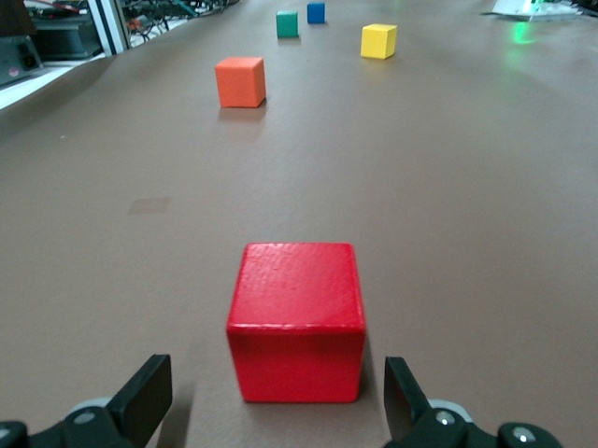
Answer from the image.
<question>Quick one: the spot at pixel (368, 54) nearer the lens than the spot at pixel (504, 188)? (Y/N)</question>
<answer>N</answer>
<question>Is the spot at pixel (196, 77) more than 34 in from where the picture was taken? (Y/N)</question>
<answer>N</answer>
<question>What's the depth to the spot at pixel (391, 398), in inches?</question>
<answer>5.4 in</answer>
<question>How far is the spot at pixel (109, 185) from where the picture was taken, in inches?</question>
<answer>11.9 in</answer>
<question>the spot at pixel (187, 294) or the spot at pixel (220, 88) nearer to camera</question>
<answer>The spot at pixel (187, 294)</answer>
